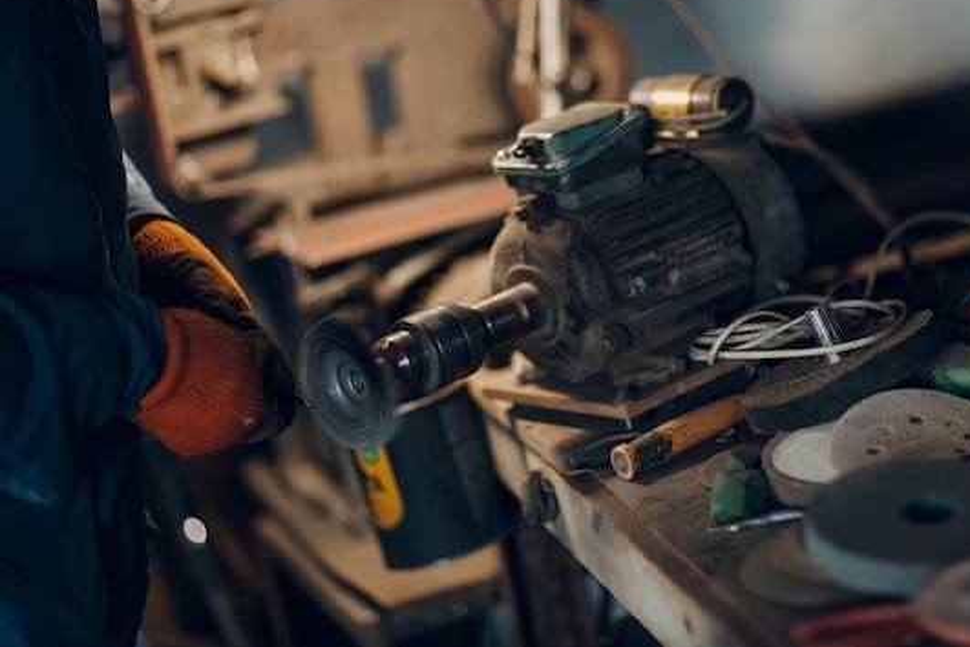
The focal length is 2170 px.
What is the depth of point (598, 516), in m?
1.636
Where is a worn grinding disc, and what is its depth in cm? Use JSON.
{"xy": [919, 519], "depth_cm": 144.7}
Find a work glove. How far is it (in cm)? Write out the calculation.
Location: (207, 350)
Opposite edges: (163, 218), (238, 443)
Size in the image = √((238 - 163)² + (443 - 218)²) = 237 px
True size ≈ 17.4 cm
Depth = focal length × true size / size in the image = 2170 × 17.4 / 237 = 159.3 cm
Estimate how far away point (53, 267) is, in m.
1.530
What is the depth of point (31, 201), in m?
1.514
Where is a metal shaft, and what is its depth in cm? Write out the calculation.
Location: (457, 337)
Opposite edges: (386, 362), (539, 300)
Size in the image = √((539 - 386)² + (362 - 300)²) = 165 px
True size ≈ 12.7 cm
Depth = focal length × true size / size in the image = 2170 × 12.7 / 165 = 167.0 cm
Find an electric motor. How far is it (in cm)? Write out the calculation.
Location: (585, 267)
Opposite edges: (311, 403), (779, 169)
Size in the image = √((779 - 311)² + (403 - 169)²) = 523 px
True size ≈ 42.2 cm
Depth = focal length × true size / size in the image = 2170 × 42.2 / 523 = 175.1 cm
